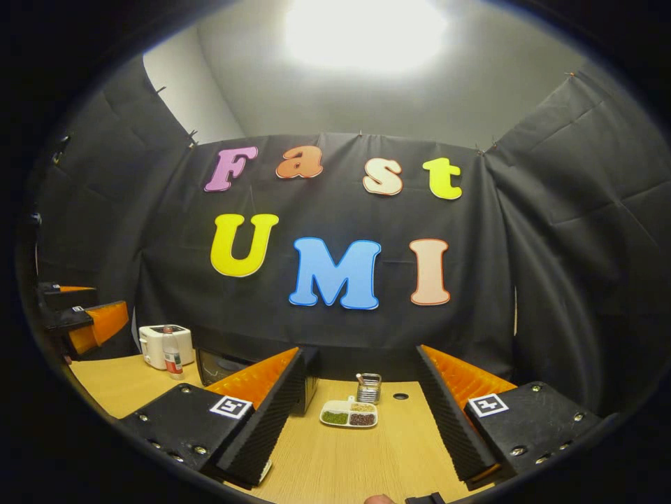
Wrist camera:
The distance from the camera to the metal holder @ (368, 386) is 582 mm.
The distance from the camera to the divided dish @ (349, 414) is 466 mm.
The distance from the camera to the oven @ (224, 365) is 470 mm.
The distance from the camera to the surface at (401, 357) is 747 mm.
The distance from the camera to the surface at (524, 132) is 723 mm.
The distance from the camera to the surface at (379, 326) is 788 mm.
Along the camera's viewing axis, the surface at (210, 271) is 878 mm out.
